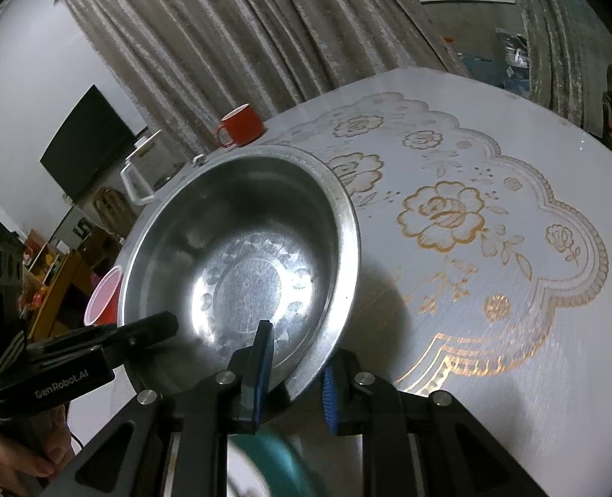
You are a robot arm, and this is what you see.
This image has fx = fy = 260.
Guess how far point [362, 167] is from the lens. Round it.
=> 0.3 m
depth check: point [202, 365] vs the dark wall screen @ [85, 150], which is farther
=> The dark wall screen @ [85, 150]
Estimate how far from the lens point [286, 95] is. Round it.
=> 1.6 m
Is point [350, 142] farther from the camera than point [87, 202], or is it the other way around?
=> Point [87, 202]
